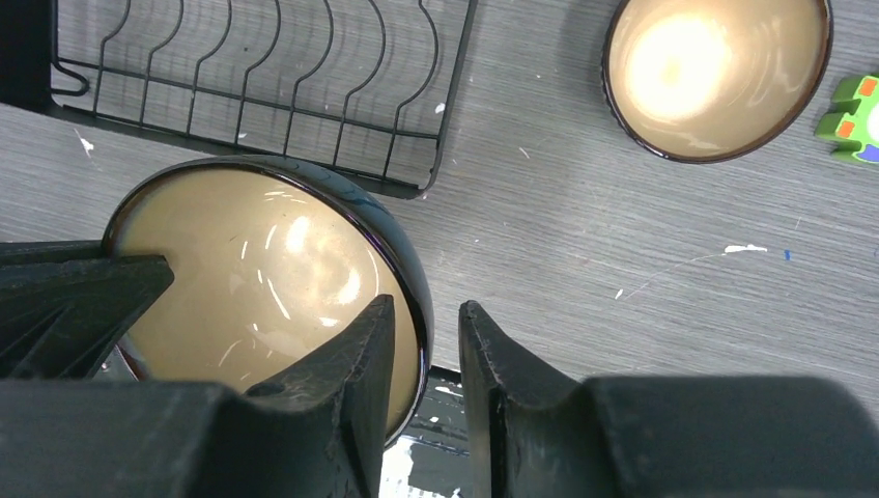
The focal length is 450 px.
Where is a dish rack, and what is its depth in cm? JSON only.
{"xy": [315, 82], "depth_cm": 31.5}
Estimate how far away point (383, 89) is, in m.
0.311
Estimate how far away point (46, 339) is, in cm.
13.8
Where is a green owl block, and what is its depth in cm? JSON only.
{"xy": [850, 125], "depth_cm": 26.8}
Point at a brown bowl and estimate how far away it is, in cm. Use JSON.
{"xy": [715, 62], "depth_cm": 26.9}
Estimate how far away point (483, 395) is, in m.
0.071
